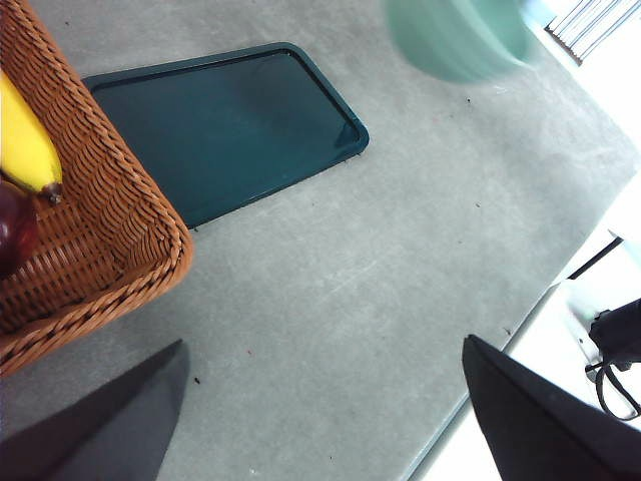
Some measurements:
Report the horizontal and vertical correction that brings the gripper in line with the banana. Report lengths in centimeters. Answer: left: 19.2 cm and up: 1.5 cm
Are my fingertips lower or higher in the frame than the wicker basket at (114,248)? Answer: lower
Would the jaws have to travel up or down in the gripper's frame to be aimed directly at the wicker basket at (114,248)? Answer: down
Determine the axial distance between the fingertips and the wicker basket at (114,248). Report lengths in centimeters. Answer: 20.1 cm
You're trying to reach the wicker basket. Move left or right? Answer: left
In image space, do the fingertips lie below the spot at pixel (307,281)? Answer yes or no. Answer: yes
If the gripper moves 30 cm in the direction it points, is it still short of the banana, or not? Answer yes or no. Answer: no
